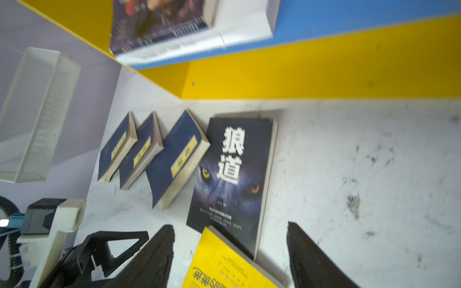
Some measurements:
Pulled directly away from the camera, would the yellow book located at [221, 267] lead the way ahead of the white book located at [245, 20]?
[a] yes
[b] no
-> [a]
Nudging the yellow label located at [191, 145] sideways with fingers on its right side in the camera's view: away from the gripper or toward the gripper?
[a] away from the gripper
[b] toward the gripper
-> [a]
